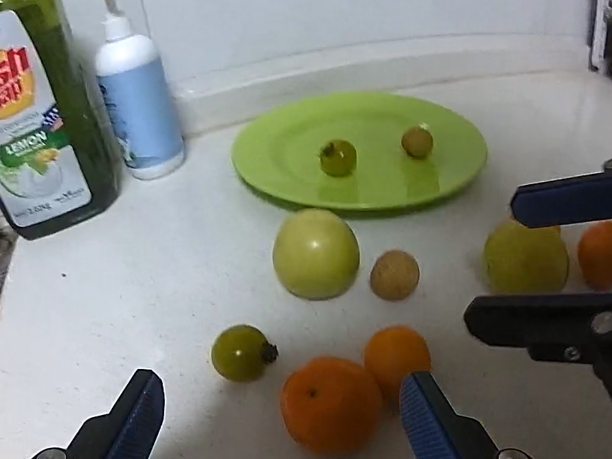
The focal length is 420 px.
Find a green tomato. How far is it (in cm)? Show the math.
Location: (242, 351)
Opposite edges: (220, 333), (262, 374)
Size in pixels = √((262 − 220)² + (374 − 333)²) = 59 px
Real size ≈ 2.8 cm
Distance = focal length × real size / size in pixels = 420 × 2.8 / 59 = 19.9 cm
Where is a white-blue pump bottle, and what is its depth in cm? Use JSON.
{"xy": [139, 103], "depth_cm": 32.9}
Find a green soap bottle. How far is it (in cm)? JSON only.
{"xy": [25, 106], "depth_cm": 26.3}
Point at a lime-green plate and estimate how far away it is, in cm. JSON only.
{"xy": [277, 149], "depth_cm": 37.0}
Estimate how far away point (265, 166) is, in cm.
33.8
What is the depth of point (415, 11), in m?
0.44
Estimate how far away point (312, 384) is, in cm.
16.2
